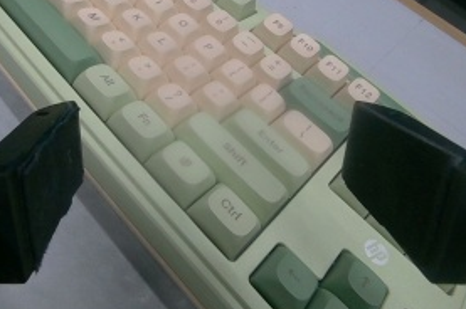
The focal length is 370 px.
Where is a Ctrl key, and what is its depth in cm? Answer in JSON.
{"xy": [226, 219], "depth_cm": 12.6}
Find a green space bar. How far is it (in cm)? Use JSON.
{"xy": [37, 17], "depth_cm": 16.3}
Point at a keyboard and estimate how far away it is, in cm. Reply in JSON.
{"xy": [121, 27], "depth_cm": 17.8}
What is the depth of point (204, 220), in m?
0.13
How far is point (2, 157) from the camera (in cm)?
6.9
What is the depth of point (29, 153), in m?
0.07
